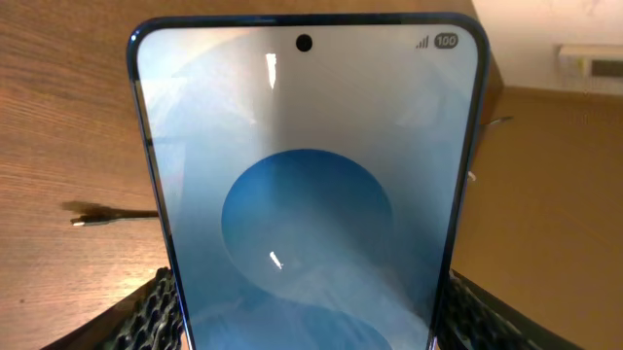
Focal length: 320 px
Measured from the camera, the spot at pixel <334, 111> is 2.8in away.
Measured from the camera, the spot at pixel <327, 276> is 3.5in away.
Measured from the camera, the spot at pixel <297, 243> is 3.3in away.
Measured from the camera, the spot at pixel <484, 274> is 32.9in away.
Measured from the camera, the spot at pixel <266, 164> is 3.0in away.
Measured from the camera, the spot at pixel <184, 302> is 3.5in away.
